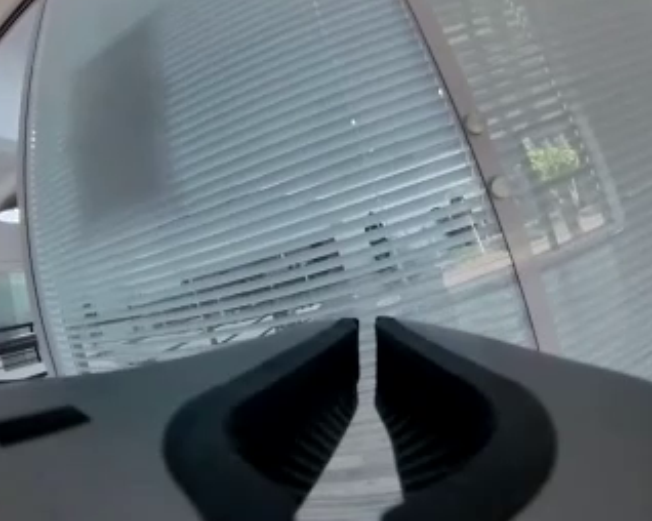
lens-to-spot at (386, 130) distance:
0.46 m
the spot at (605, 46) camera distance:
0.32 m
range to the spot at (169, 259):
0.61 m
